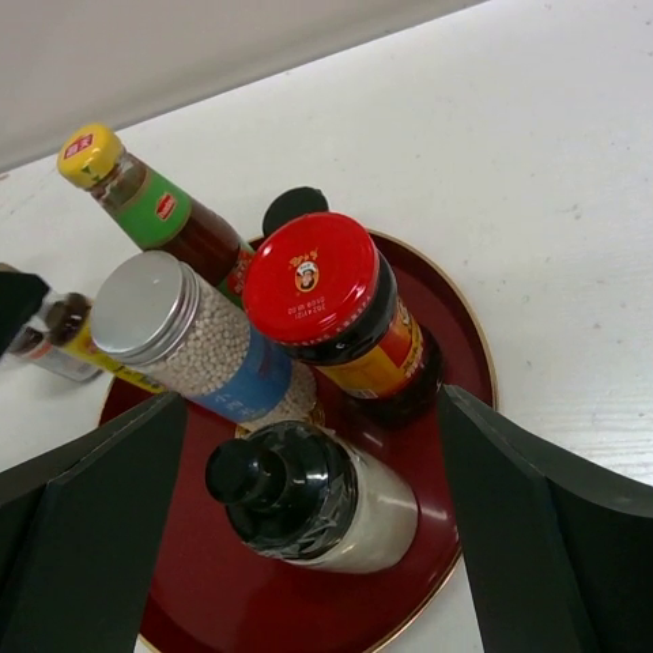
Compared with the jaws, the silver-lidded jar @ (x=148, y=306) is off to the left.
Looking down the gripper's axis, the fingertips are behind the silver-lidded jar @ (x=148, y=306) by 90 millimeters.
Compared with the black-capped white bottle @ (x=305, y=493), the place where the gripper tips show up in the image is higher.
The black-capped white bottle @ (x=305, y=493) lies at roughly 216 millimeters from the camera.
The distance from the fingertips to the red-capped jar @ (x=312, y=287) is 92 millimeters.
